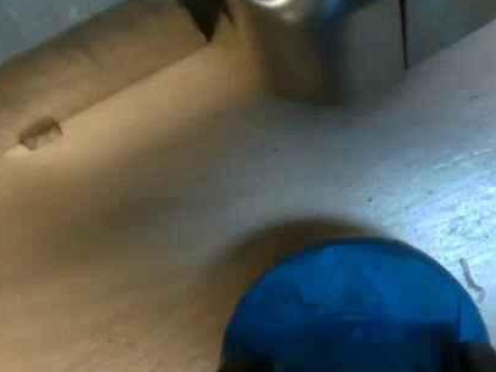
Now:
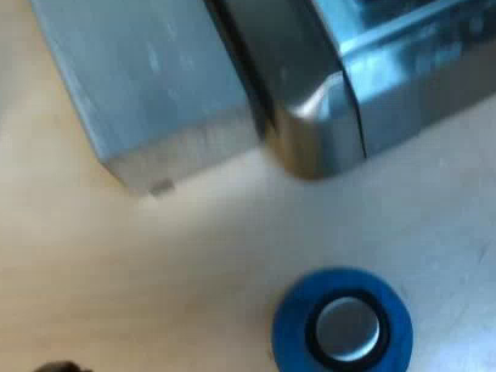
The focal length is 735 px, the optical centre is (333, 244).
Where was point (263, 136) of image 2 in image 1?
[211, 32]
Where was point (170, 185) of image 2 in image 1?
[54, 126]
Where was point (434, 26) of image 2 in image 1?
out of view
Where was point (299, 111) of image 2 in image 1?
[275, 0]
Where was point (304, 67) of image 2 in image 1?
out of view
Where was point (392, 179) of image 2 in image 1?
[446, 90]
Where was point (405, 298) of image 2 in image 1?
[474, 296]
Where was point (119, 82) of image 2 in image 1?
out of view
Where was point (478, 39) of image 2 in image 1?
out of view
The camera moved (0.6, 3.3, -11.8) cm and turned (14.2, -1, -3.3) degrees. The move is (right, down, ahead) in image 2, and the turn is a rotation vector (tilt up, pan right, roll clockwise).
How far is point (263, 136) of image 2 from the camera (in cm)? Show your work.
Same point in image 1: (211, 32)
Lens distortion: small
Without the rotation = (211, 32) rotated by (-14.2, 1, 3.3) degrees = (236, 214)
Parallax in y = 214 - 136 = 78 px
Pixels from centre = 214 - 244 = -30 px
Depth = (focal length × move down - pixels from centre × move ahead) / parallax = (735 × 3.3 - (-30) × (-11.8)) / 78 = (2425.5 - 354) / 78 = 2071.5 / 78 = 26.6 cm
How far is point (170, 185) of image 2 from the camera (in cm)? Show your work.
Same point in image 1: (54, 126)
Lens distortion: small
Without the rotation = (54, 126) rotated by (-14.2, 1, 3.3) degrees = (74, 294)
Parallax in y = 294 - 185 = 109 px
Pixels from centre = 294 - 244 = 50 px
Depth = (focal length × move down - pixels from centre × move ahead) / parallax = (735 × 3.3 - 50 × (-11.8)) / 109 = (2425.5 - (-590)) / 109 = 3015.5 / 109 = 27.7 cm
